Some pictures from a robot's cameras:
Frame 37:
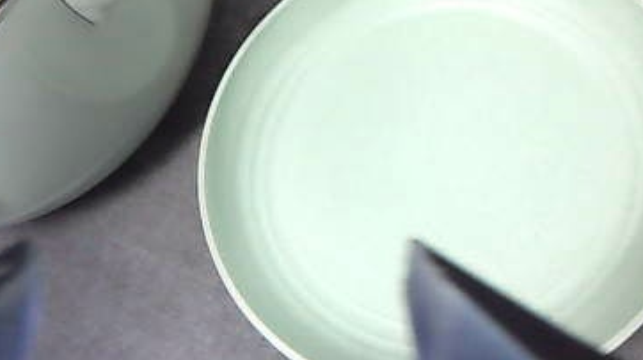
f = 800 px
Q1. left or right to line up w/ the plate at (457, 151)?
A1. Easy: right.

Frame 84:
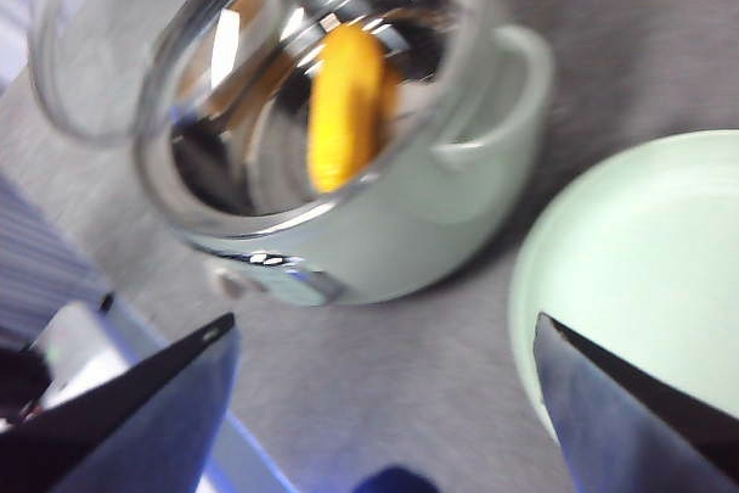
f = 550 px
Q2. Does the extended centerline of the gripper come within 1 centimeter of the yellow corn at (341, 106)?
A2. no

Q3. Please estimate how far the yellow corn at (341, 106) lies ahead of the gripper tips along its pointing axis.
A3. 24 centimeters along the approach axis.

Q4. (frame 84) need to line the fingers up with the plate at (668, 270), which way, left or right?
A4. Right!

